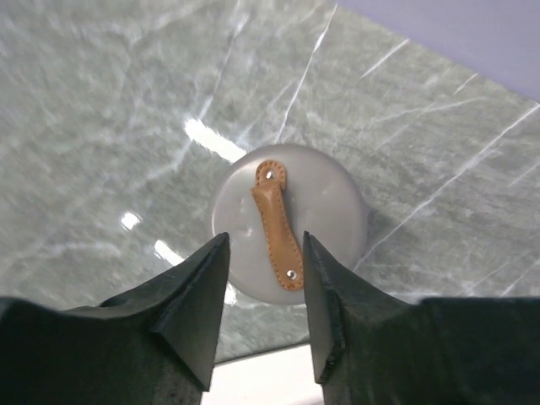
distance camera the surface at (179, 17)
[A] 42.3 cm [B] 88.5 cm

A

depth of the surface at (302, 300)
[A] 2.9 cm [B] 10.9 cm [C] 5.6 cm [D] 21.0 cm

D

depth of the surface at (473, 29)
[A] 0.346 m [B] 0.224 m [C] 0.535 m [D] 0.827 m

A

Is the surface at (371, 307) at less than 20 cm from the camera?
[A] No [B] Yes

B

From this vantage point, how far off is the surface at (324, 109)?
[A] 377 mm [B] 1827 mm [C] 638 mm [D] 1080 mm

A

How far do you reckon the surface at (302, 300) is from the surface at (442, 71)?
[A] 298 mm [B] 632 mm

A

